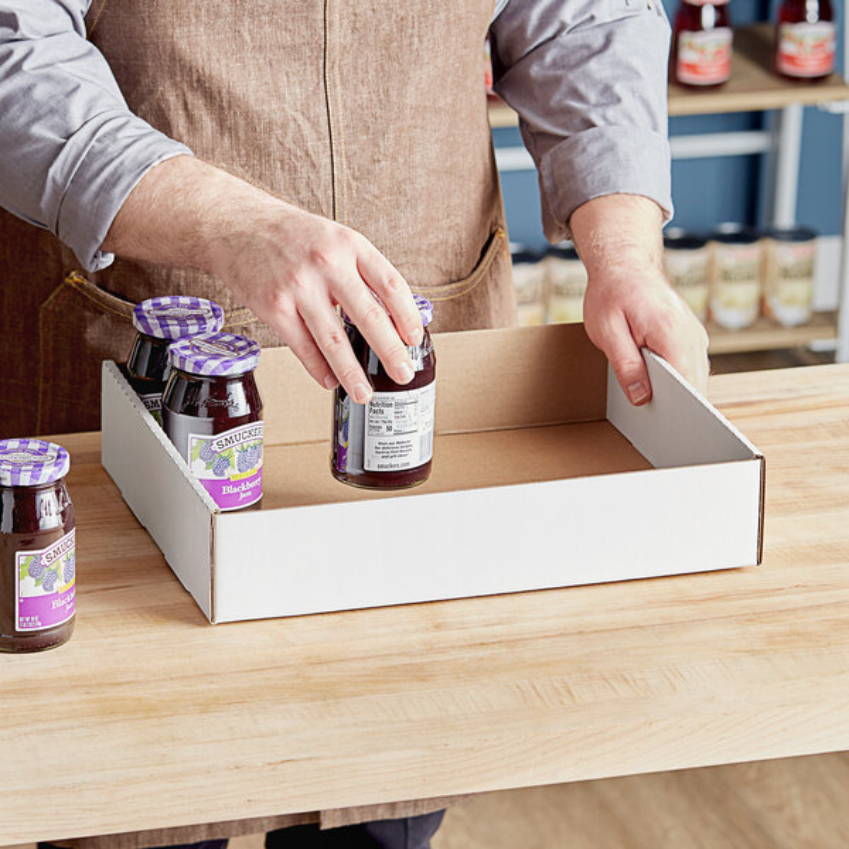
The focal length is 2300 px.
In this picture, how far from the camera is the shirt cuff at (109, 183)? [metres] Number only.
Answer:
1.673
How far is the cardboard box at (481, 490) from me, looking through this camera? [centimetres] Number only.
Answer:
150.4
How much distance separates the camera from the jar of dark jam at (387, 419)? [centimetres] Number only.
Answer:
161.6
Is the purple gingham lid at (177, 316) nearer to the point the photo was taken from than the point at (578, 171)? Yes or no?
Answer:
yes
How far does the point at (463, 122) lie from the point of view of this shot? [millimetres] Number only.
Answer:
1975
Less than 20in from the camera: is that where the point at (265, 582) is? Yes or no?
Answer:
no
